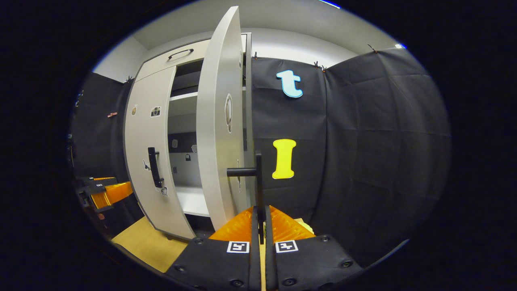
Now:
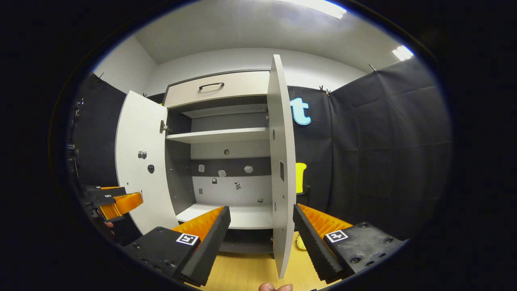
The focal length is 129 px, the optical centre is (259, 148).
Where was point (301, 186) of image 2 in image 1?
[289, 167]
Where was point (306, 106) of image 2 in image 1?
[297, 78]
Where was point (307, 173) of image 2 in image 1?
[296, 152]
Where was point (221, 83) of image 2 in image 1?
[190, 49]
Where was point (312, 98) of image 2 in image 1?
[305, 72]
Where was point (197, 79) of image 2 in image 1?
[170, 50]
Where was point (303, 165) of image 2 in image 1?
[293, 143]
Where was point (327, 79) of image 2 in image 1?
[324, 57]
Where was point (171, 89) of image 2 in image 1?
[145, 64]
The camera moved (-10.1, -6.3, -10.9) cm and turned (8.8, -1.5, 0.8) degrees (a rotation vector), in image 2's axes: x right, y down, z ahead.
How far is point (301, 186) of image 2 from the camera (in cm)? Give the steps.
In image 1: (289, 167)
Lens distortion: too large to triangulate
Depth: about 102.1 cm
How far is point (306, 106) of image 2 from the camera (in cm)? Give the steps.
In image 1: (297, 78)
Lens distortion: too large to triangulate
Depth: about 110.0 cm
